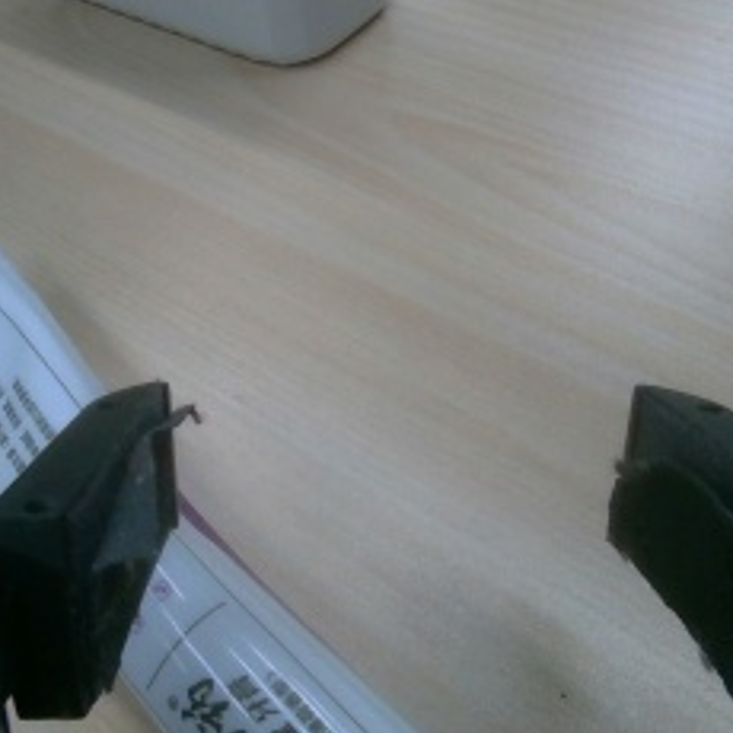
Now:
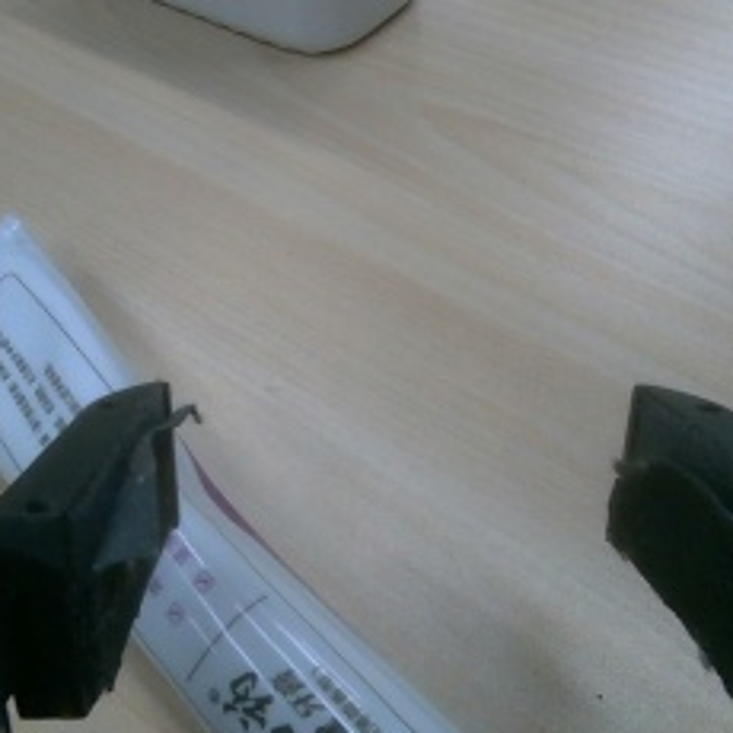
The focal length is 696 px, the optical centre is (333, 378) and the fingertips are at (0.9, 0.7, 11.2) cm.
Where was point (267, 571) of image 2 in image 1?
[227, 578]
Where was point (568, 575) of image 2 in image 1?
[533, 574]
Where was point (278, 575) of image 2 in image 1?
[239, 581]
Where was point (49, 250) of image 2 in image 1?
[21, 265]
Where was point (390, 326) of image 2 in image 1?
[359, 333]
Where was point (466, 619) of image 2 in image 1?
[431, 621]
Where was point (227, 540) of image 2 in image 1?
[188, 548]
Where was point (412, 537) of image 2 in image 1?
[379, 540]
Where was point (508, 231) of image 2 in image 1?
[475, 235]
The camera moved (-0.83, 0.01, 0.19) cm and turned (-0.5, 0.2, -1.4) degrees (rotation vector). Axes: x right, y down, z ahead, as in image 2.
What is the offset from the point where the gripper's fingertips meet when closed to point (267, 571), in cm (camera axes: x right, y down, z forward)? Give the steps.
In image 1: (227, 578)
Lens distortion: small
With the camera's turn undone = (227, 578) rotated by (0.5, -0.2, 1.4) degrees = (220, 569)
Disparity in x = 220 - 267 = -47 px
Pixels from centre = 220 - 333 = -113 px
Depth = (focal length · move right - pixels from centre · move ahead) / disparity = (696 · (-0.83) - (-113) · 0.19) / (-47) = (-577.68 - (-21.47)) / (-47) = -556.21 / (-47) = 11.8 cm
Right of the camera = (x - centre x) · depth / focal length = (267 - 333) · 11.8 / 696 = -1.1 cm
Down from the camera = (y - centre y) · depth / focal length = (571 - 378) · 11.8 / 696 = 3.3 cm
Offset = (right, down, depth) - fingertips = (-1.1, 3.3, 11.8) - (0.9, 0.7, 11.2) = (-2.0, 2.6, 0.6) cm
Would the fingertips close on that exact spot? no
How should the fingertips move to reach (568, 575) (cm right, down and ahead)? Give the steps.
In image 1: (533, 574)
Lens distortion: small
With the camera's turn undone = (533, 574) rotated by (0.5, -0.2, 1.4) degrees = (525, 572)
Disparity in x = 525 - 568 = -43 px
Pixels from centre = 525 - 333 = 192 px
Depth = (focal length · move right - pixels from centre · move ahead) / disparity = (696 · (-0.83) - 192 · 0.19) / (-43) = (-577.68 - 36.48) / (-43) = -614.16 / (-43) = 14.3 cm
Right of the camera = (x - centre x) · depth / focal length = (568 - 333) · 14.3 / 696 = 4.8 cm
Down from the camera = (y - centre y) · depth / focal length = (575 - 378) · 14.3 / 696 = 4.0 cm
Offset = (right, down, depth) - fingertips = (4.8, 4.0, 14.3) - (0.9, 0.7, 11.2) = (3.9, 3.3, 3.1) cm
Would the fingertips close on that exact spot? no
